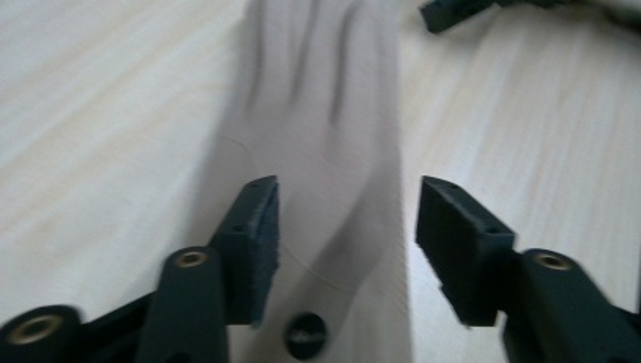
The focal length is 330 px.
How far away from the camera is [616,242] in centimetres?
18.3

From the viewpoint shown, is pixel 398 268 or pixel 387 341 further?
pixel 398 268

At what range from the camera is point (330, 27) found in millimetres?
205

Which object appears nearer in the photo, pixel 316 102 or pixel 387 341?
pixel 387 341

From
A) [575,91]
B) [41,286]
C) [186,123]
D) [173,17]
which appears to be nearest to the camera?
[41,286]

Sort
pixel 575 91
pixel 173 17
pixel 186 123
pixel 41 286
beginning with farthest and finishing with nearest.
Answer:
pixel 575 91 > pixel 173 17 > pixel 186 123 > pixel 41 286

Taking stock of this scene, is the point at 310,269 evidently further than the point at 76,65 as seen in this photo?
No

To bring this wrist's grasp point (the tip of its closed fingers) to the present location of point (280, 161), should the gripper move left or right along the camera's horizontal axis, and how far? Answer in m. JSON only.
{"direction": "left", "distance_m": 0.030}

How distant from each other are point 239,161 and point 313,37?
0.307 feet

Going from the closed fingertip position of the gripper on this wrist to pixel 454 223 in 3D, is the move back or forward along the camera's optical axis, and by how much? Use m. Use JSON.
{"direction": "back", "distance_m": 0.033}

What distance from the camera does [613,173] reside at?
20.1 cm

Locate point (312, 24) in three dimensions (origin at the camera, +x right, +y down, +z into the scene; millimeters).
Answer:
(-5, -97, 203)

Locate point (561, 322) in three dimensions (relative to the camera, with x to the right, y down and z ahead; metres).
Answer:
(0.038, 0.022, 0.051)

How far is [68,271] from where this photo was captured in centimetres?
13.2

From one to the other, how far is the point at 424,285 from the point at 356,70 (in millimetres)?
124

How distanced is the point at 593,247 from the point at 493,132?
8.2 centimetres

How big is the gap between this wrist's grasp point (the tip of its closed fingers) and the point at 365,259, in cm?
4.9

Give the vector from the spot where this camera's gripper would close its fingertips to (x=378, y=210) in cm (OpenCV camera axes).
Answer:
(1.9, 0.7, 5.1)

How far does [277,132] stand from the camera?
0.173m

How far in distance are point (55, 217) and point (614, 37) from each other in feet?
1.252

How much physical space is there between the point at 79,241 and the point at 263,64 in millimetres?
125

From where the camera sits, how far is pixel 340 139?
17.5 cm

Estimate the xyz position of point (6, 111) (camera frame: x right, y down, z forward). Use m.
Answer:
(-0.146, -0.033, 0.152)

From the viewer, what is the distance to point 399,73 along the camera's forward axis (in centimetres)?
20.2

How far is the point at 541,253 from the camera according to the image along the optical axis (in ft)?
0.228

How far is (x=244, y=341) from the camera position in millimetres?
123

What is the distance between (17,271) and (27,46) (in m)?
0.114
